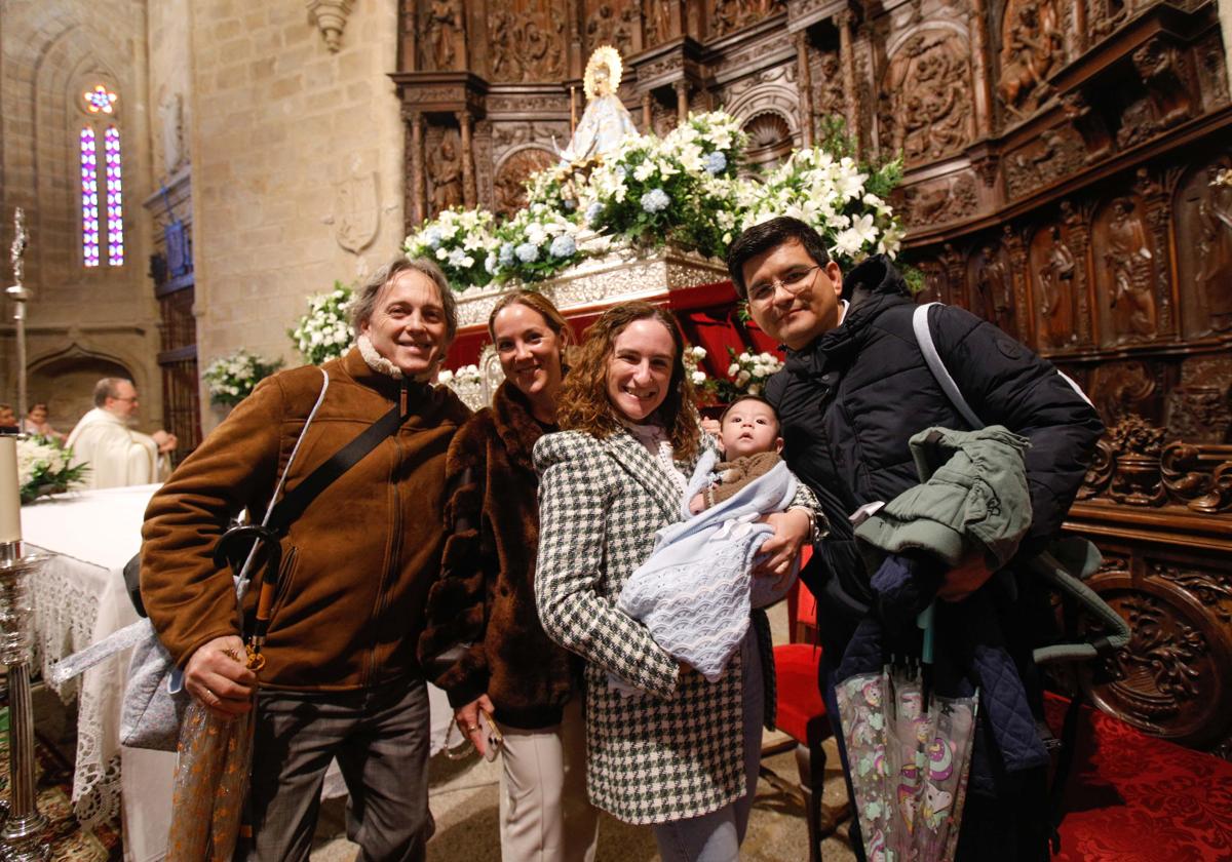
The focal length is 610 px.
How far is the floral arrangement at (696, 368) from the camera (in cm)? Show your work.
Opposite edges: (694, 345), (698, 390)
Physical size ~ 21.6 cm
Size in pixels = sqrt((698 - 694)**2 + (390 - 345)**2) = 45 px
Distance = focal length * physical size / size in pixels = 610 * 21.6 / 45 = 292.8 cm
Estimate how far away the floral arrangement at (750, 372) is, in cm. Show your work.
Opposite edges: (719, 395), (782, 360)
Physical size ~ 36.5 cm
Size in pixels = sqrt((782 - 719)**2 + (395 - 360)**2) = 72 px
Distance = focal length * physical size / size in pixels = 610 * 36.5 / 72 = 309.2 cm
